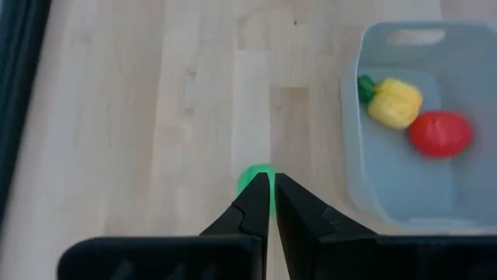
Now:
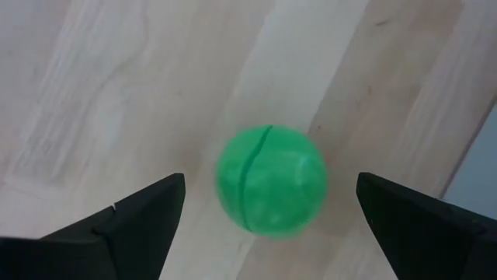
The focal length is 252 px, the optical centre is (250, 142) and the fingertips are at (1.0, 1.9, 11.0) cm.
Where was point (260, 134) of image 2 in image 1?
[248, 172]
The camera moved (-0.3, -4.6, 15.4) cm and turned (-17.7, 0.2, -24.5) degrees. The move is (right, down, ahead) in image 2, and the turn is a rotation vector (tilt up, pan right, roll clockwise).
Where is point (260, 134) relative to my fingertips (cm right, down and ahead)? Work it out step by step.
In image 1: (248, 172)
Lens distortion: small
Corrected for the turn = (248, 172) rotated by (17.7, -0.2, 24.5) degrees = (251, 92)
Parallax in y = 92 - 134 = -42 px
Pixels from centre = 92 - 142 = -50 px
Depth = (focal length * move down - pixels from centre * move ahead) / parallax = (252 * (-4.6) - (-50) * 15.4) / (-42) = (-1159.2 - (-770)) / (-42) = -389.2 / (-42) = 9.3 cm
Right of the camera = (x - centre x) * depth / focal length = (260 - 250) * 9.3 / 252 = 0.4 cm
Down from the camera = (y - centre y) * depth / focal length = (134 - 142) * 9.3 / 252 = -0.3 cm
From the fingertips = (right, down, depth) - fingertips = (0.4, -0.3, 9.3) - (1.0, 1.9, 11.0) = (-0.6, -2.2, -1.7) cm
Between the fingers? no
